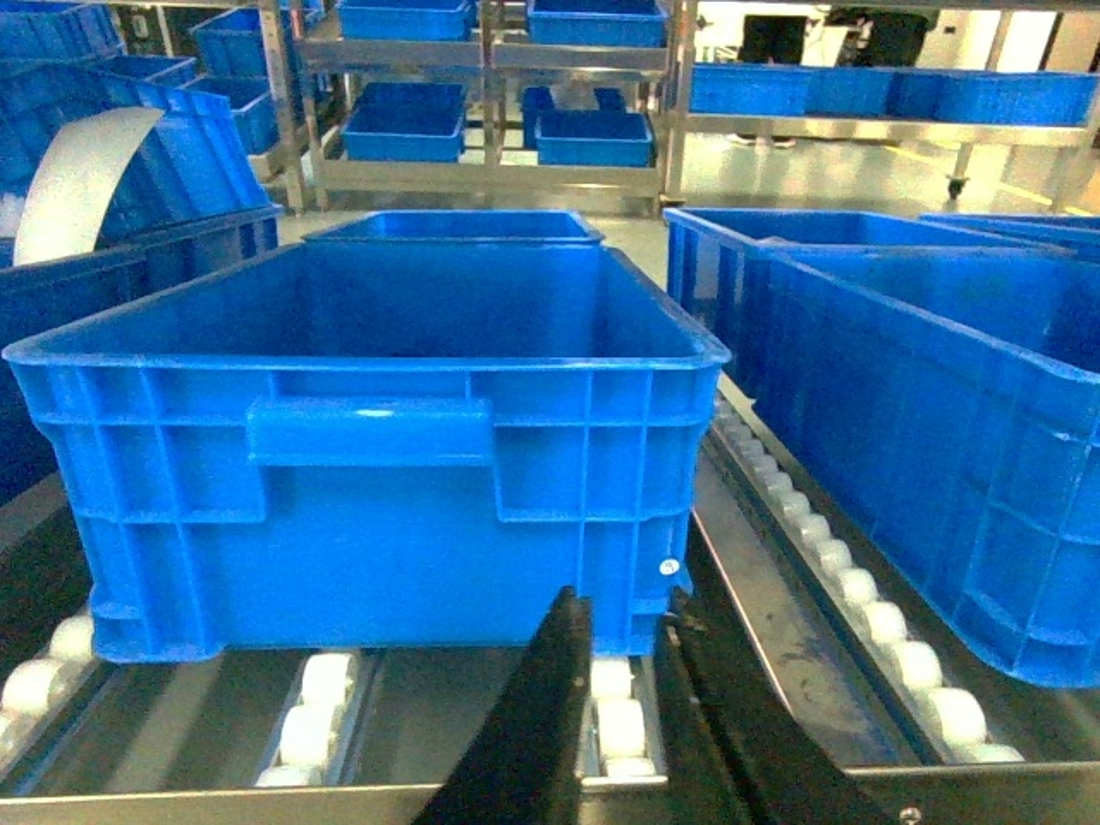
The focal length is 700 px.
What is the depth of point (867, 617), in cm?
42.6
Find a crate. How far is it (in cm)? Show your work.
Location: (370, 483)
Edges: (50, 441), (703, 432)
Size in the image = √((703 − 50)² + (441 − 432)²) = 653 px
Physical size ≈ 29.9 cm
Distance = focal length × physical size / size in the image = 700 × 29.9 / 653 = 32.1 cm
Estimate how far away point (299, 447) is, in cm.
29.7
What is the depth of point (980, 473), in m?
0.372
